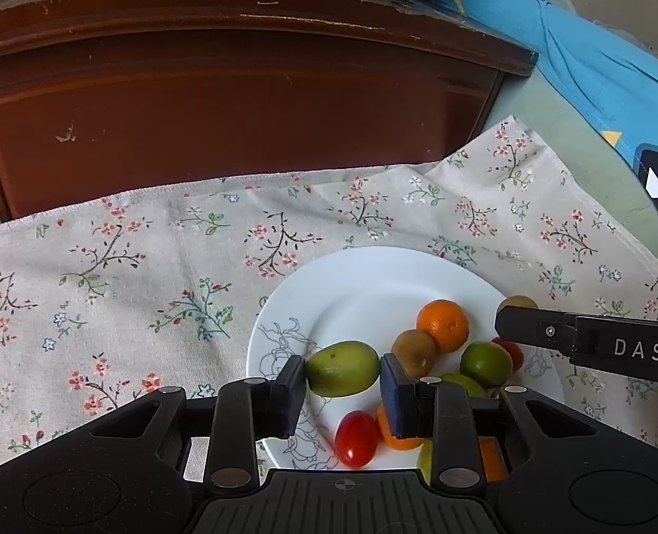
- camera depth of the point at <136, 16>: 0.165 m
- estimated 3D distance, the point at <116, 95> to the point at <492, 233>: 0.340 m
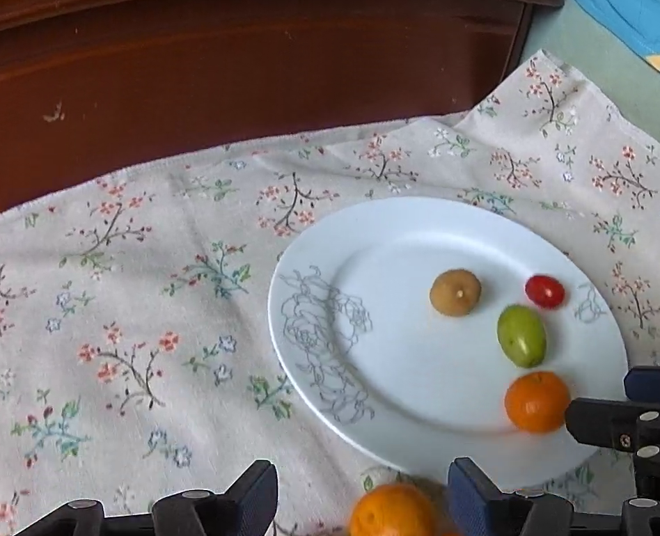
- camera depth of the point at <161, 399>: 0.233 m
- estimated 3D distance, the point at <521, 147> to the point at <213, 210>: 0.277 m
